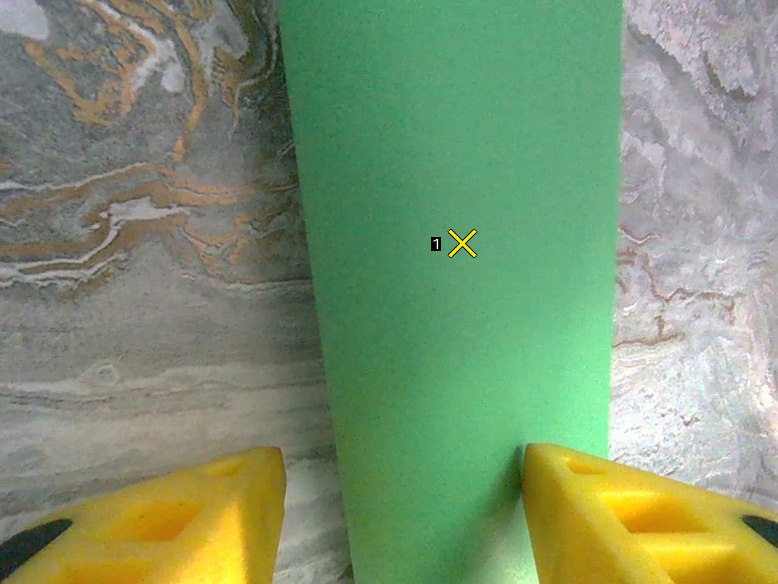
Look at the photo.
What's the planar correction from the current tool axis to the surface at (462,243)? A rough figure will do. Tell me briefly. About 10 mm to the right and 44 mm up.
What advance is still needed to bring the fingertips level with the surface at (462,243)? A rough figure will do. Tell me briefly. 7 mm forward.
